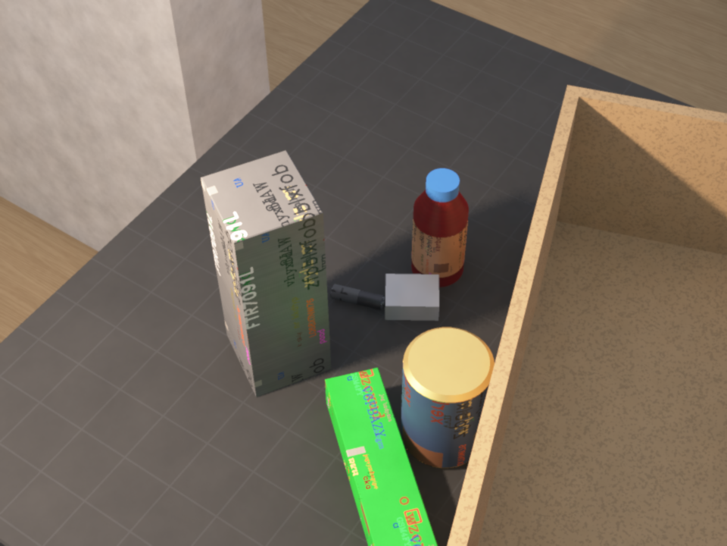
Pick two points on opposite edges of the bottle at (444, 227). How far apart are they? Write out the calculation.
True span ≈ 5.0 cm
Endpoints: (413, 225), (466, 229)
Apparent span = √((466 − 413)² + (229 − 225)²) = 53 px
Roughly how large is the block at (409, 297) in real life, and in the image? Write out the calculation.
True span ≈ 5.0 cm
Endpoints: (385, 297), (438, 297)
Apparent span = 438 − 385 = 53 px
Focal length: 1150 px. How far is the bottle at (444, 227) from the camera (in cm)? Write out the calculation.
Depth = focal length × true span ÷ apparent span = 1150 × 5.0 ÷ 53 = 108.5 cm
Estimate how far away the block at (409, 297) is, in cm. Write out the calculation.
Depth = focal length × true span ÷ apparent span = 1150 × 5.0 ÷ 53 = 108.5 cm
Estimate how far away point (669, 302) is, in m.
1.101
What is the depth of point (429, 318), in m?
1.092
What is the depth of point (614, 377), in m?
1.047
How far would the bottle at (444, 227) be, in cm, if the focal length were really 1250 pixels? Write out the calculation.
Depth = focal length × true span ÷ apparent span = 1250 × 5.0 ÷ 53 = 117.9 cm
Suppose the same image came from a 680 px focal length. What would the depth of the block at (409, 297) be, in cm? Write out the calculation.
Depth = focal length × true span ÷ apparent span = 680 × 5.0 ÷ 53 = 64.2 cm
